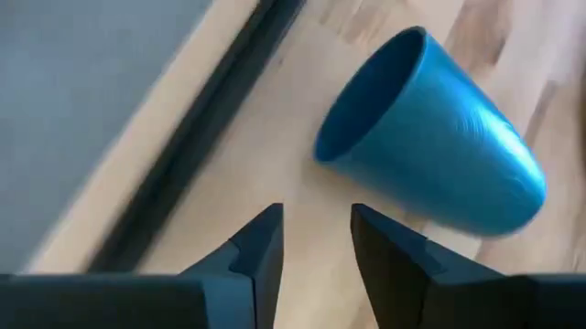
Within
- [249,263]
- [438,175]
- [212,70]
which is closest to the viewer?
[249,263]

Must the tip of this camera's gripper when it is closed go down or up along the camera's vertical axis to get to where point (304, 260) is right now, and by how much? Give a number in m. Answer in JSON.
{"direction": "down", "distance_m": 0.036}

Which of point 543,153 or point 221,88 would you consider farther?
point 543,153

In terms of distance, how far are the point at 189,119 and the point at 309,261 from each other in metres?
0.105

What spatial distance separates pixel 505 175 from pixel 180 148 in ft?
0.536

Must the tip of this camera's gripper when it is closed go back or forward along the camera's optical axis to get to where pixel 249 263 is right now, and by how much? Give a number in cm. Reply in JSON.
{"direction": "back", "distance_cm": 4.7}

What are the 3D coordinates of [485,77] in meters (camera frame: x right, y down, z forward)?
(0.139, -0.066, 0.214)

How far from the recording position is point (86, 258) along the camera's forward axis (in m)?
0.140

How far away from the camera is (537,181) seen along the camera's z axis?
151mm

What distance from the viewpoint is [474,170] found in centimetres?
13.9

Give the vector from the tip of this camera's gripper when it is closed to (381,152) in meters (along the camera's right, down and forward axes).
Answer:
(0.028, -0.026, 0.023)

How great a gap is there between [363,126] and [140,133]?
0.405 ft

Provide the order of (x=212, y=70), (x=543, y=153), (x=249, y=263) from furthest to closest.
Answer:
(x=543, y=153), (x=212, y=70), (x=249, y=263)

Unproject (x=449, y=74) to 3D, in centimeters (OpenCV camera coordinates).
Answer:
(7.0, -4.3, 13.5)

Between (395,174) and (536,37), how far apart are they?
7.69 inches

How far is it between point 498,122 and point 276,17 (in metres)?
0.133

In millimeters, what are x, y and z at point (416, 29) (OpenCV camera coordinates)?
(60, -69, 146)

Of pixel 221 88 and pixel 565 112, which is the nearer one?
pixel 221 88

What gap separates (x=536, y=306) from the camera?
1.42 inches

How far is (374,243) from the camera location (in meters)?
0.084

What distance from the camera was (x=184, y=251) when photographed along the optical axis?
16.2cm

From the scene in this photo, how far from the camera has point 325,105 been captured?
18.6 cm

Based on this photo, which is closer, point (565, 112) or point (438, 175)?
point (438, 175)

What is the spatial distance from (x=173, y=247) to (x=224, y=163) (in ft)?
0.176

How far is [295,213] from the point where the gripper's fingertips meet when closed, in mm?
68

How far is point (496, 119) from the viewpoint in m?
0.145

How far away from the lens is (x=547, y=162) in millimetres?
219
